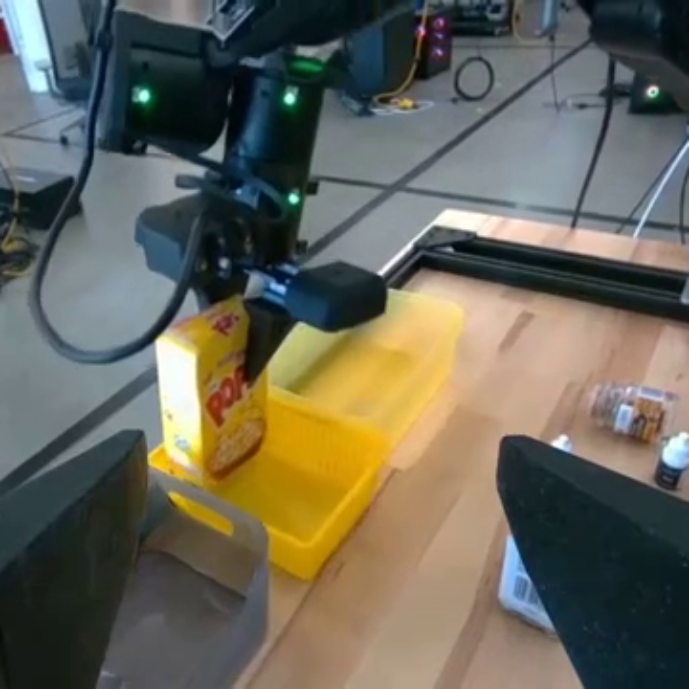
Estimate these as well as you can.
> Gripper needs clearance from the white lid located at (676, 452). Right or left?
A) right B) left
B
> To place the yellow tray located at (303, 487) at the white lid located at (676, 452), which direction across the image would it travel, left or right?
A) left B) right
B
> If the gripper moves 0.21 m straight forward, do its fingertips overshoot the position level with the yellow tray located at (303, 487)?
A) No B) Yes
A
> Is advancing the gripper 0.6 m too little to take its fingertips up to the white lid located at (676, 452)?
A) Yes B) No
B
